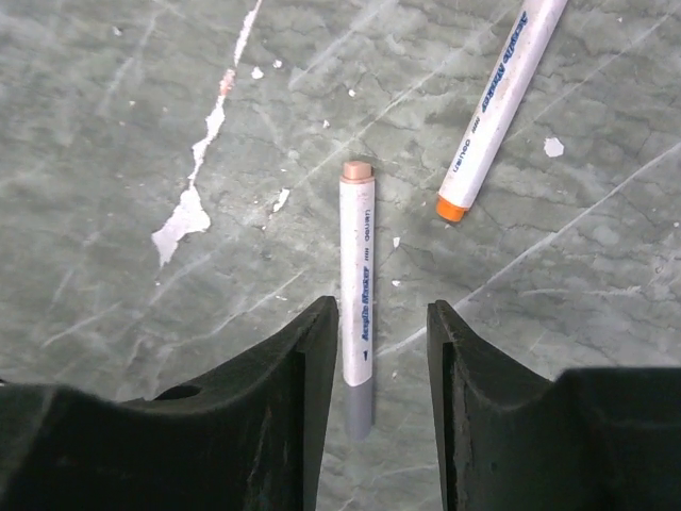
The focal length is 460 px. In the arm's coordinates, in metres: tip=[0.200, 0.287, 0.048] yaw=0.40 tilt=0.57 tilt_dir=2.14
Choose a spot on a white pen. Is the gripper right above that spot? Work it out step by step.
White pen: at (505, 79)
Going straight down, the gripper lands at: (397, 268)
Gap right in the image ≈ 0.038 m
Gap up in the image ≈ 0.072 m
Image right, in the arm's axes = (cos(yaw), sin(yaw)) = (cos(0.40), sin(0.40)) = (0.921, 0.389)
Image up, in the arm's axes = (-sin(yaw), cos(yaw)) = (-0.389, 0.921)
Move = gap right × image right + gap up × image up = 0.038 × (0.921, 0.389) + 0.072 × (-0.389, 0.921) = (0.007, 0.081) m
Target = tip + move = (0.200, 0.287) + (0.007, 0.081) = (0.207, 0.368) m
Length of the move = √(0.007² + 0.081²) = 0.081 m
Lined up (within 0.02 m)? 0.081 ≥ 0.02, so no
